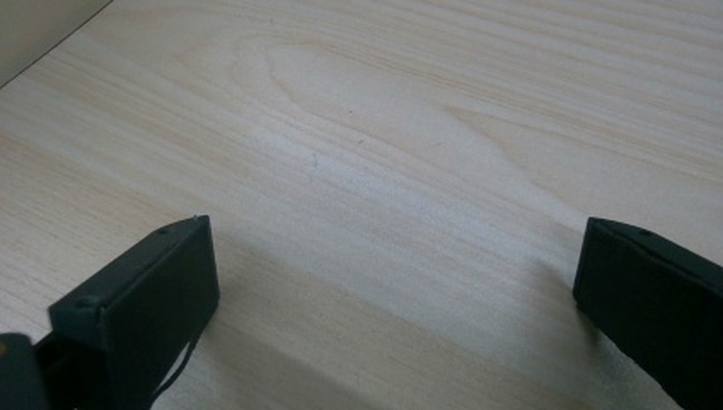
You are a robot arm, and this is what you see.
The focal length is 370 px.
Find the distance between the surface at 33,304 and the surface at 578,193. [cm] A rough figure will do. I get 20 cm.
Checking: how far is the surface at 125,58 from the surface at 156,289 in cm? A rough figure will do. Looks like 16 cm.
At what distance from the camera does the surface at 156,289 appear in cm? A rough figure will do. 7 cm.
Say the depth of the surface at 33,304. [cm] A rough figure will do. Estimated at 13 cm.
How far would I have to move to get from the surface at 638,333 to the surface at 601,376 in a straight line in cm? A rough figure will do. Close to 4 cm.
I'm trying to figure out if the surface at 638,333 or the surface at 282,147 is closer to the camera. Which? The surface at 638,333 is closest.
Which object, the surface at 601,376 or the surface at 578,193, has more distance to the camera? It's the surface at 578,193.
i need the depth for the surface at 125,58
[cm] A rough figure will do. Roughly 18 cm from the viewpoint.
